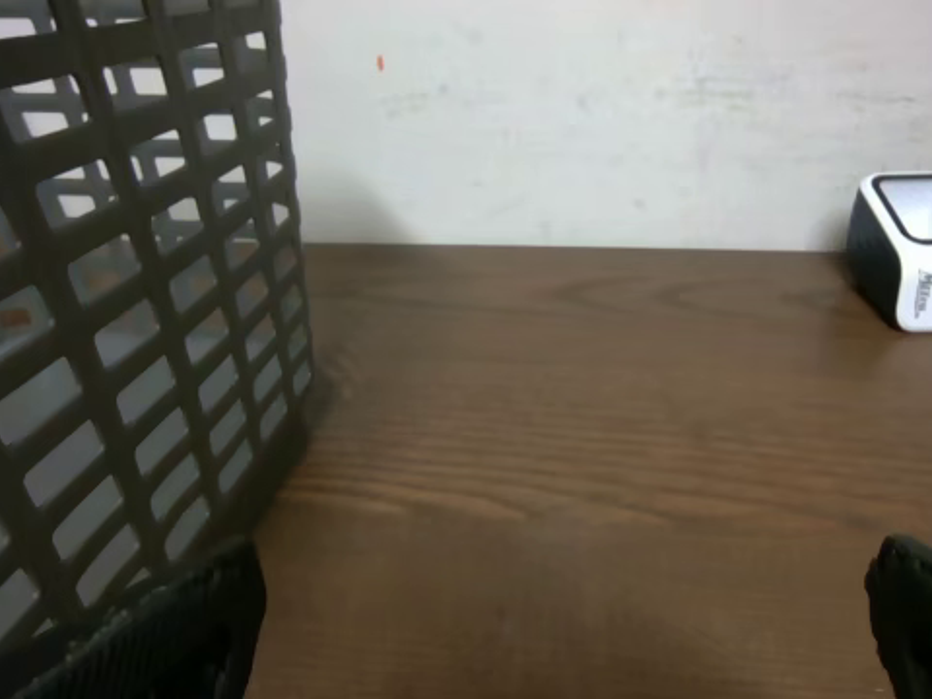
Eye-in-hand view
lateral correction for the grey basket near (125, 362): Left.
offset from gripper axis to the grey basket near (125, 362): Left: 5.5 inches, down: 0.8 inches.
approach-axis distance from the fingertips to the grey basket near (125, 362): 4.3 inches.
